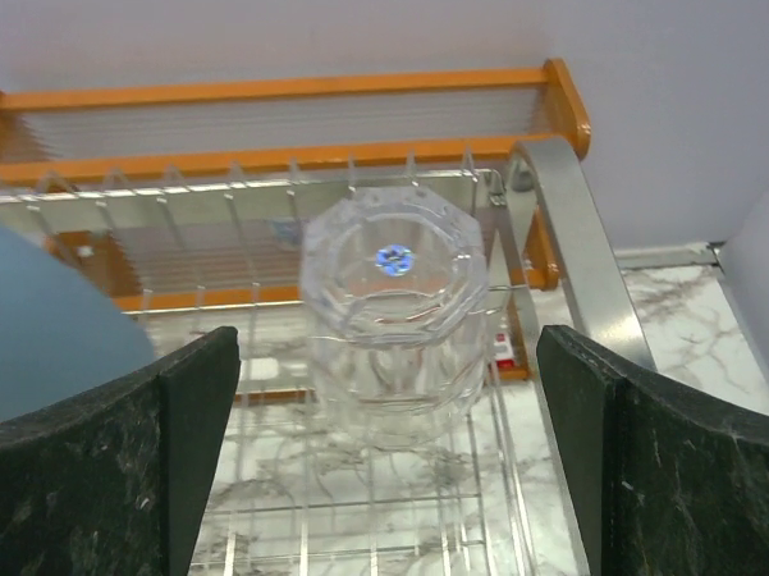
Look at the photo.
[request] In the camera image, if the gripper moves a little to the right, is it moving away from or toward the light blue cup near (67, 339)?
Options: away from | toward
[reply] away from
[request] To tow the light blue cup near (67, 339) closer to the centre of the photo, which side of it should the rope be tied to, right or left?
Options: left | right
[reply] right
